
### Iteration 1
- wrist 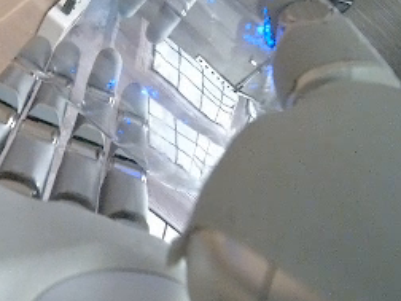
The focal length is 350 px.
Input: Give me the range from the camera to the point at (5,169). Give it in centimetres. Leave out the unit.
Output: 9.5
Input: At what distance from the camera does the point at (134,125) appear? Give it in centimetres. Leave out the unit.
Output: 13.3

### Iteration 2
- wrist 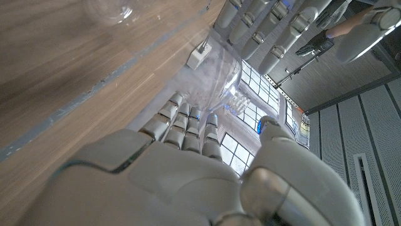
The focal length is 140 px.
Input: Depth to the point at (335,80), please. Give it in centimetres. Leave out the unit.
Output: 167.7
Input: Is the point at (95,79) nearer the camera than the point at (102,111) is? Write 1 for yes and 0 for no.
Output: 1
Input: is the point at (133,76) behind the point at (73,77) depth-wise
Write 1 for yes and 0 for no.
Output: 1
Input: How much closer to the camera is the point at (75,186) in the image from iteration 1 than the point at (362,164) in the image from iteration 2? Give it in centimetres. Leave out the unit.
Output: 107.6
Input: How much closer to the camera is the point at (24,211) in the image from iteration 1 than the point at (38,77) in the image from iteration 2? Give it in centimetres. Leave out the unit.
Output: 5.3
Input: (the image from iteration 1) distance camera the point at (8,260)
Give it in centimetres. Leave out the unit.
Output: 5.8
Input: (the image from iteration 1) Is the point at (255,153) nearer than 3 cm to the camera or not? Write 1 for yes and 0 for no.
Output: 0
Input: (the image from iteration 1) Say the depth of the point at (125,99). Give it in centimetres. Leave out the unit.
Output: 13.4
